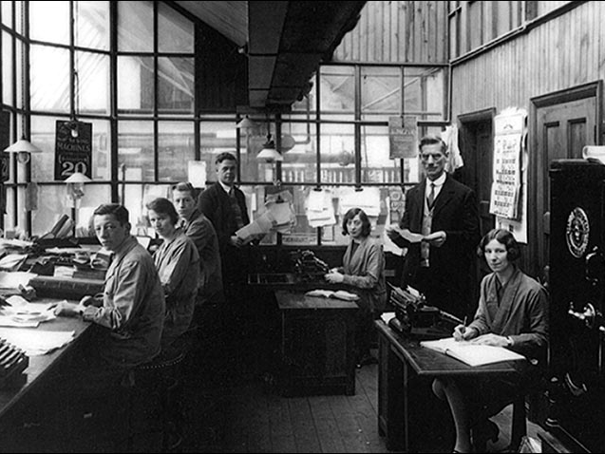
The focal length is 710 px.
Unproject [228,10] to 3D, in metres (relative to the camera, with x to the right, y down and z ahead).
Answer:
(-0.41, -1.20, 3.96)

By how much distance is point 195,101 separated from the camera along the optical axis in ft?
18.5

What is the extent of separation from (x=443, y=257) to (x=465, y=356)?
1821 millimetres

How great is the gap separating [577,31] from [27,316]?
257 cm

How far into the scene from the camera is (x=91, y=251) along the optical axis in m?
4.67

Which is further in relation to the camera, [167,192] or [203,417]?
[167,192]

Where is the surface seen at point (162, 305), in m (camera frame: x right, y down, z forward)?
(-0.62, 0.35, 3.19)

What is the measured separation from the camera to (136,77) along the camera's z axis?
18.5 ft

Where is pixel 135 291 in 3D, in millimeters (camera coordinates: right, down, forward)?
(-699, 268, 3003)

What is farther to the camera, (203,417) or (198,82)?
(198,82)

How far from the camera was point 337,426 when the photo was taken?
2716 millimetres

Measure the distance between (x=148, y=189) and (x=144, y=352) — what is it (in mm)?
2712

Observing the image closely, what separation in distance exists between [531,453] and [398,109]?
4.07 metres

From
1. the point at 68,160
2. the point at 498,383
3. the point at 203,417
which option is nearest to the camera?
the point at 498,383

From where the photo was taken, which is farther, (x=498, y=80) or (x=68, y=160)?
(x=68, y=160)

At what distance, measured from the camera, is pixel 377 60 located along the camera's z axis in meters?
5.57

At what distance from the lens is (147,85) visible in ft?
18.5

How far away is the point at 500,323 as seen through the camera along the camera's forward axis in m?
3.07

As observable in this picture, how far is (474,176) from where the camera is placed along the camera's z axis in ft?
16.8

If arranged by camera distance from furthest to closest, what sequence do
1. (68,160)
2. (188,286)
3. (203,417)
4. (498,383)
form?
(68,160)
(188,286)
(203,417)
(498,383)

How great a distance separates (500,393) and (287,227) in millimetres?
3304

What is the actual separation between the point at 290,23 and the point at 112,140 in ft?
11.1

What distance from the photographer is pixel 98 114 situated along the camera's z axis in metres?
5.50
